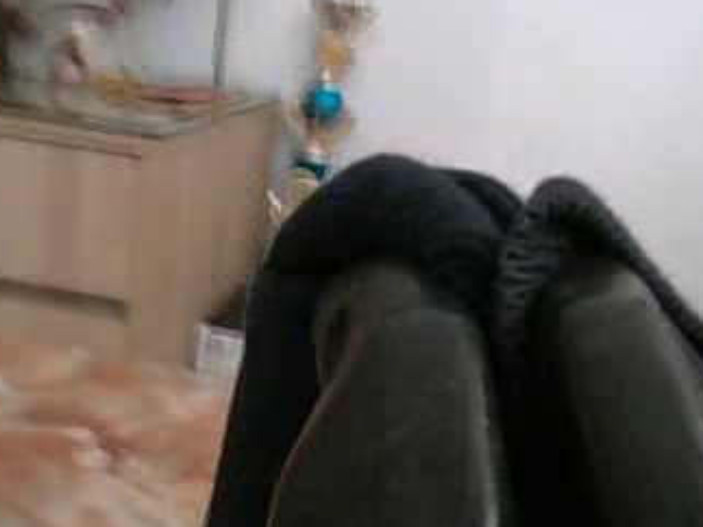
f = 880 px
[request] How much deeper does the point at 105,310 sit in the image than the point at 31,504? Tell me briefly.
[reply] The gap is 46.9 cm.
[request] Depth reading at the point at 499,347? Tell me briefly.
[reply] Its depth is about 7.7 cm.
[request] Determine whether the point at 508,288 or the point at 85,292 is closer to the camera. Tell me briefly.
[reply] The point at 508,288, I think.
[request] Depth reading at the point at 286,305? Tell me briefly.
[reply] Depth: 10.1 cm.
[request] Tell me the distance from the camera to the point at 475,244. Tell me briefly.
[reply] I'd say 8.5 cm.
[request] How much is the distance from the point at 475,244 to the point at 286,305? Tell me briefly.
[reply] They're about 2.6 cm apart.
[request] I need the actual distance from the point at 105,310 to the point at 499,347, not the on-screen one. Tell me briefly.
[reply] Best guess: 90.1 cm.
